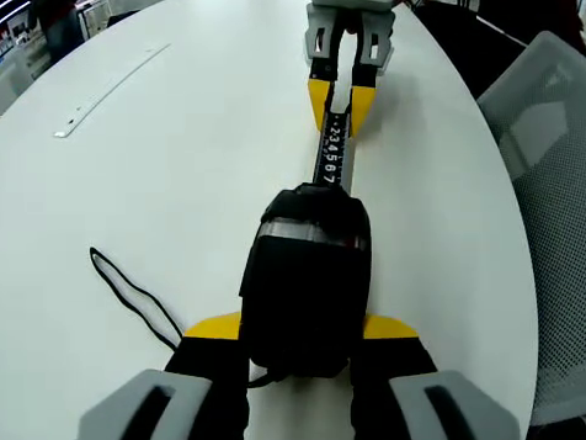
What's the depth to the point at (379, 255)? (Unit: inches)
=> Roughly 7.0 in.
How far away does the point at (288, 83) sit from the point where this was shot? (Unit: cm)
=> The point at (288, 83) sits about 29.5 cm away.
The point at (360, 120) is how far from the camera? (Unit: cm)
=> Maybe 21.2 cm.
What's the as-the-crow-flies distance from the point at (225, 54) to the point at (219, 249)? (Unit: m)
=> approx 0.337 m
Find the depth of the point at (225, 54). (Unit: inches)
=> Looks like 13.7 in.
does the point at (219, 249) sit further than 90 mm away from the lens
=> yes
